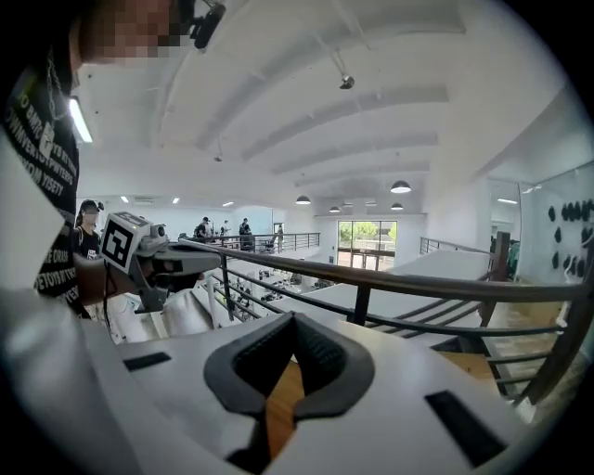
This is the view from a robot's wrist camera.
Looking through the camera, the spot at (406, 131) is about two hundred forty-four centimetres away.
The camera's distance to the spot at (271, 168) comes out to five hundred eighteen centimetres.
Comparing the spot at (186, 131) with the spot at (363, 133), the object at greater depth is the spot at (363, 133).
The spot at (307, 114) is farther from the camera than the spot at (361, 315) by one hundred ninety-one centimetres.
